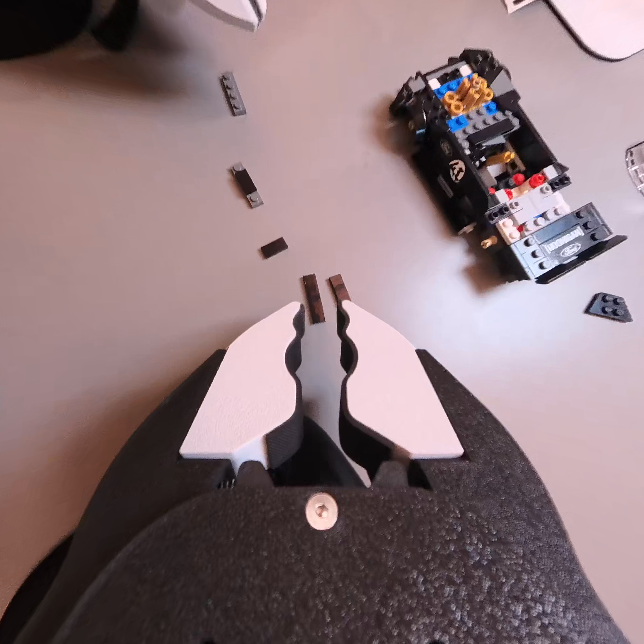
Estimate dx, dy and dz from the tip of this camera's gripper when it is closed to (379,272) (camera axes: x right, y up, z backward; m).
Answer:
(0.039, 0.025, -0.036)

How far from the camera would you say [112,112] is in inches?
7.20

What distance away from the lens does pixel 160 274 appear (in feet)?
0.557

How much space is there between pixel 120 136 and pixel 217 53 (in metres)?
0.093

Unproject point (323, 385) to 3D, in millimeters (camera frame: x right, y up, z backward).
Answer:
(1, -39, -167)

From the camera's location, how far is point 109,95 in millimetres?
184

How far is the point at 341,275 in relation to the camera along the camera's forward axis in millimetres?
177

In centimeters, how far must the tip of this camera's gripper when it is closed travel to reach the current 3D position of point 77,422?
15.4

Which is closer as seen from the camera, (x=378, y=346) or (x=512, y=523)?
(x=512, y=523)

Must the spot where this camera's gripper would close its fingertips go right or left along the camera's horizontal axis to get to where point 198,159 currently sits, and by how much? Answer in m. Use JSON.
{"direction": "left", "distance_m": 0.084}

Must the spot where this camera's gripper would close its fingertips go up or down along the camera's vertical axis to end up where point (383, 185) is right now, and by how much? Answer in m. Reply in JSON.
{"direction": "up", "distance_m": 0.088}

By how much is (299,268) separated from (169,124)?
13.5 centimetres

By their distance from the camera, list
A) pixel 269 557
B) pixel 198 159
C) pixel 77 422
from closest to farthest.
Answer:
pixel 269 557, pixel 77 422, pixel 198 159

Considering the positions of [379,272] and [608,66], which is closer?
[379,272]

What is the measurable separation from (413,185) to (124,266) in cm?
19.9

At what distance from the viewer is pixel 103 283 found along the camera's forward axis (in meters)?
0.166

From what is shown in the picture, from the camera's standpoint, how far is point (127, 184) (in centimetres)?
17.6

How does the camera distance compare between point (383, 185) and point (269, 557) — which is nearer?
point (269, 557)

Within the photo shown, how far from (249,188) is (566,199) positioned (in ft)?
0.750

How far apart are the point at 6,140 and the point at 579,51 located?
1.404 feet

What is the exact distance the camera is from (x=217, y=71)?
7.61 inches

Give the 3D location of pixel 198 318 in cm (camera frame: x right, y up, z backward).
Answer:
(-7.6, 0.2, -16.8)

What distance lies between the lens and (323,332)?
0.564 feet

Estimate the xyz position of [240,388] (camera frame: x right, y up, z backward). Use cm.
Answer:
(-2.4, -2.0, -8.0)

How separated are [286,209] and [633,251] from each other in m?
0.252

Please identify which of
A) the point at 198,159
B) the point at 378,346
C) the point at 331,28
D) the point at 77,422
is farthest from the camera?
the point at 331,28

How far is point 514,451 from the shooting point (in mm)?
63
